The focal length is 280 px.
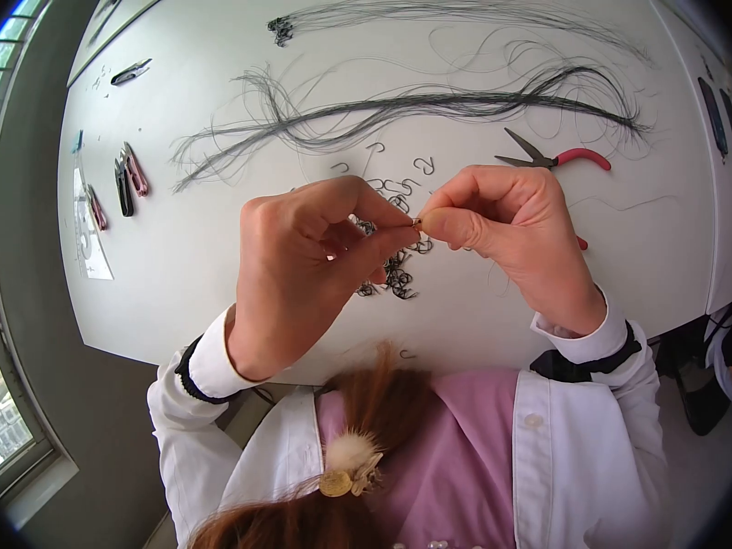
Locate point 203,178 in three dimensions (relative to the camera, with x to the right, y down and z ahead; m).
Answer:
(-0.164, -0.097, 0.240)

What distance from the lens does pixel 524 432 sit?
0.142 metres

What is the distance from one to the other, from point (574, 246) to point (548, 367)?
0.141 metres

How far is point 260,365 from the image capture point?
131mm

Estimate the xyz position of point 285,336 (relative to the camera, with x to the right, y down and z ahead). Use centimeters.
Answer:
(-3.7, 2.9, 12.5)

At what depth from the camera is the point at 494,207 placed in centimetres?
16.1

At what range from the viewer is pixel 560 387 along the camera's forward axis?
0.161m

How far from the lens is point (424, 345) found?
25.1cm

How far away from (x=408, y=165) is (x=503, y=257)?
0.123 meters

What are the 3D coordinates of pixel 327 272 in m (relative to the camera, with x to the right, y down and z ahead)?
(-0.018, -0.001, 0.129)

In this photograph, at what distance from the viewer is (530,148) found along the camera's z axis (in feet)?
0.640

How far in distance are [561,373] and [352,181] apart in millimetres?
234

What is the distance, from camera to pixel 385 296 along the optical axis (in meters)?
0.245

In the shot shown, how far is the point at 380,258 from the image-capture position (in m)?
0.140

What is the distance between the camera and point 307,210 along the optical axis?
0.110 meters
